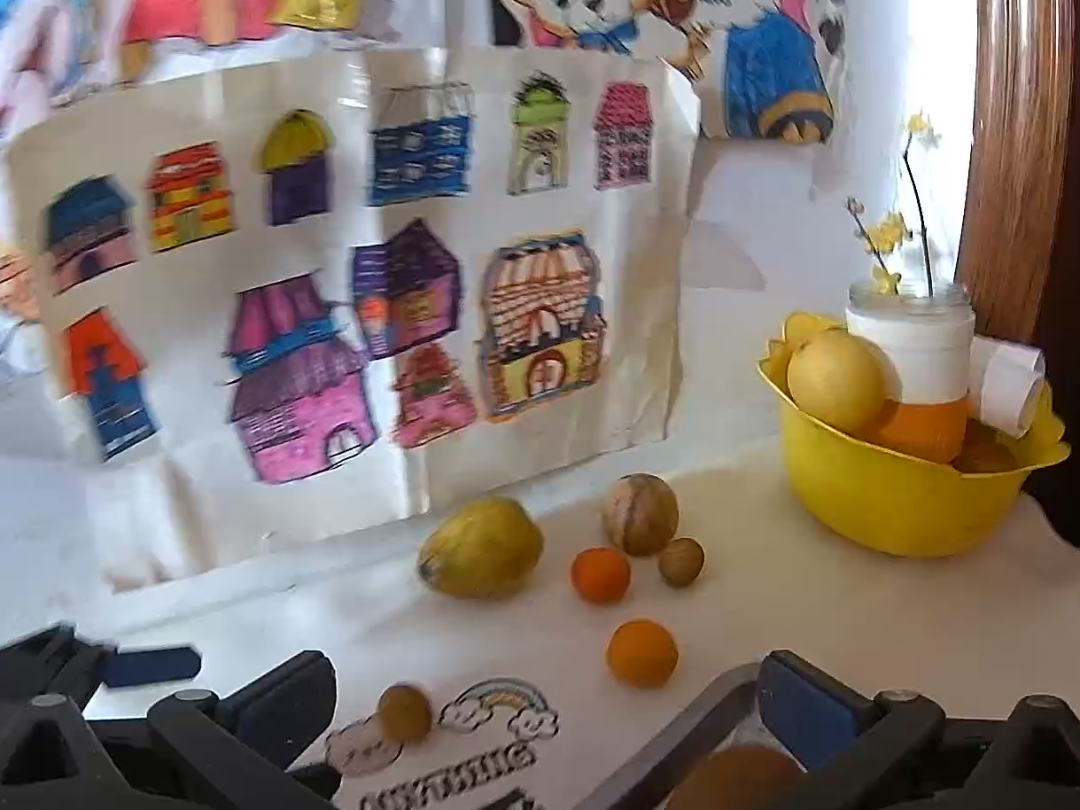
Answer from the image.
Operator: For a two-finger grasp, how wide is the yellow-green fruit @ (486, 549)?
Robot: 0.066 m.
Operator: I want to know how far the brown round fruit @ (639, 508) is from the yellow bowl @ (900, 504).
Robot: 0.158 m.
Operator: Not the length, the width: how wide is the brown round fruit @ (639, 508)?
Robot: 0.047 m.
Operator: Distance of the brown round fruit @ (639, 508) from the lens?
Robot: 0.399 m.
